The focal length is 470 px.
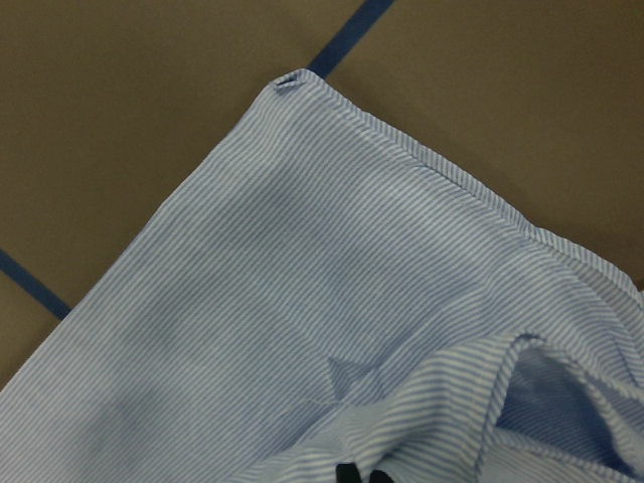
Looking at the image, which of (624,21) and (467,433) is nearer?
(467,433)

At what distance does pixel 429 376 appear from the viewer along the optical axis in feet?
0.502

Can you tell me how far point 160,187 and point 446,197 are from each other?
5.45 inches

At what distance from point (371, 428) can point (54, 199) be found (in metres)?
0.193

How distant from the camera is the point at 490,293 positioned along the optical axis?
21.5cm

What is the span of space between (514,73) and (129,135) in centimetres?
18.3

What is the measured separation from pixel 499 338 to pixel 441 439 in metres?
0.040

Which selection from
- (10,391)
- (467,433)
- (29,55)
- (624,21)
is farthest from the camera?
(10,391)

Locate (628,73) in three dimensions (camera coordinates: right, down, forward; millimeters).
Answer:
(136, -74, 206)

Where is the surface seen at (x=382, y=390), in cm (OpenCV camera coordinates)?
(3.0, 7.5, 23.1)

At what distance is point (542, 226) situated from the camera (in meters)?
0.223

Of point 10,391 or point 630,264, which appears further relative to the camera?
point 10,391

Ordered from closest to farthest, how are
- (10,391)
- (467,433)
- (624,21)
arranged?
1. (467,433)
2. (624,21)
3. (10,391)

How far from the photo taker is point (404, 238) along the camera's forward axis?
0.216 meters

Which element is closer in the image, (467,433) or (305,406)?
(467,433)

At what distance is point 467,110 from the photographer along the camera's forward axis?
0.213 m

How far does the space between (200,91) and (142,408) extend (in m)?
0.169

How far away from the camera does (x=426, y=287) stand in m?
0.220

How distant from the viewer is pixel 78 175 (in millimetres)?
233

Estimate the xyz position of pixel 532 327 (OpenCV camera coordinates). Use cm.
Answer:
(9.6, 4.0, 21.3)

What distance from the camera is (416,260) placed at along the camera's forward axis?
21.7 cm

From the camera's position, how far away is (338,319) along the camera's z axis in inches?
9.03

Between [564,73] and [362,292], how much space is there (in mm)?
135
